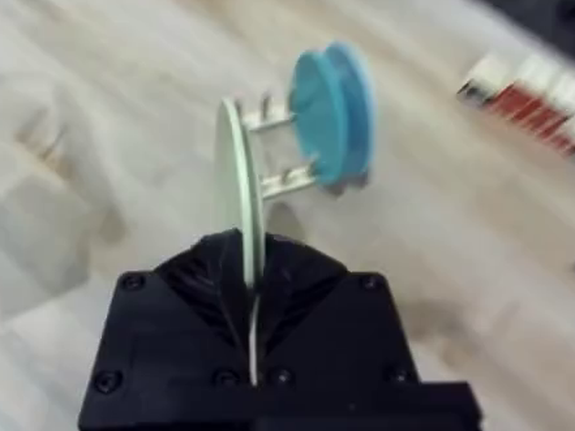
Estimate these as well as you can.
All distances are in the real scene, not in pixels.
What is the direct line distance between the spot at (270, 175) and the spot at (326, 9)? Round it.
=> 8 inches
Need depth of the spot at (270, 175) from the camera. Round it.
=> 19 inches
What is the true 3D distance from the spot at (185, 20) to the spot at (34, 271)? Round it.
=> 12 inches
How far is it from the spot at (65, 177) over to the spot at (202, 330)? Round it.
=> 16 inches
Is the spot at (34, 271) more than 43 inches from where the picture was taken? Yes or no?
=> no
